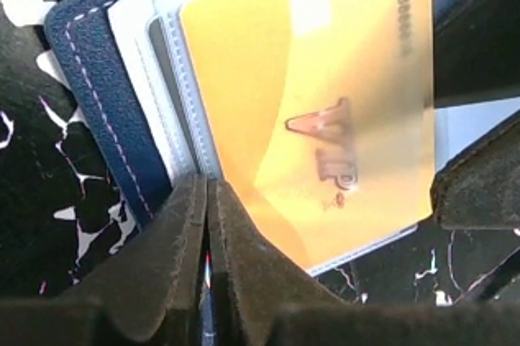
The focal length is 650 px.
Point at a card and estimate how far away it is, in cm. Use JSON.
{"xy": [312, 58], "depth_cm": 14.0}
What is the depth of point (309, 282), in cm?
8.5
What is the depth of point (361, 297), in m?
0.207
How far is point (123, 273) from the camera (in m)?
0.087
